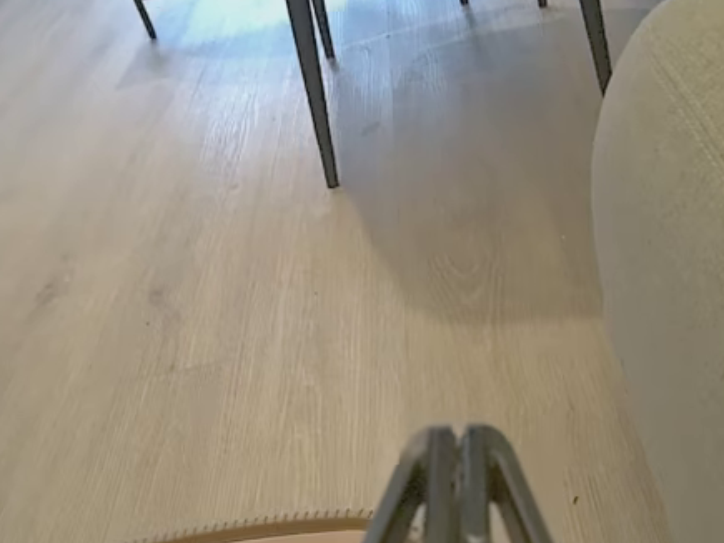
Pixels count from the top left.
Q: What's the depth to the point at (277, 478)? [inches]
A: 29.2 in
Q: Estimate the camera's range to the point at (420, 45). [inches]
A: 57.7 in
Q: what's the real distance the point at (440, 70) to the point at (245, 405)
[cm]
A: 73.9 cm
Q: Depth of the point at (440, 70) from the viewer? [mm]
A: 1359 mm
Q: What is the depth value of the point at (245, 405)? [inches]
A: 33.0 in
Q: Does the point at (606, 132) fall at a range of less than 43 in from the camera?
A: yes
